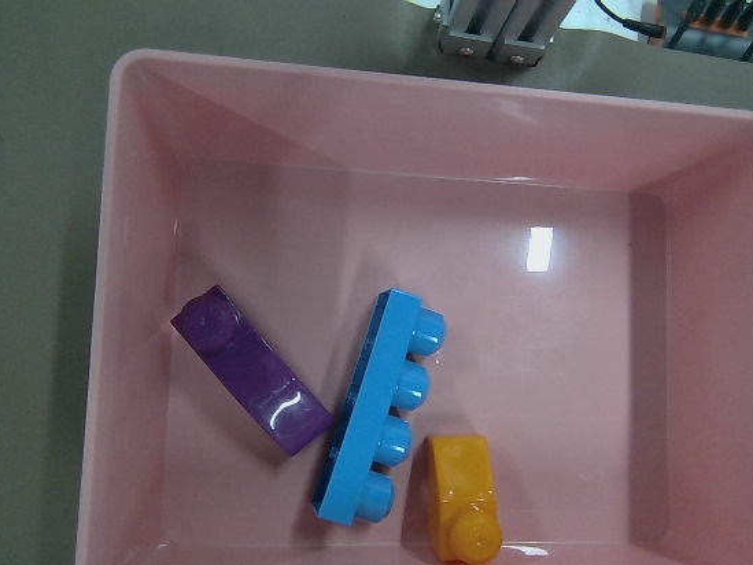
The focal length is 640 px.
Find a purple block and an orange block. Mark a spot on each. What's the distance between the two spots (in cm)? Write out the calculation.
Purple block: pixel (248, 366), depth ≈ 33.2 cm
Orange block: pixel (464, 527), depth ≈ 32.4 cm
Difference across the image ≈ 13.8 cm
Depth difference = 33.2 − 32.4 = 0.8 cm
Total distance = √(difference across the image² + depth difference²) = √(13.8² + 0.8²) = 13.8 cm
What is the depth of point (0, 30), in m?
0.36
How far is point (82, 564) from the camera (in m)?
0.25
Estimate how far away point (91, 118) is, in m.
0.36
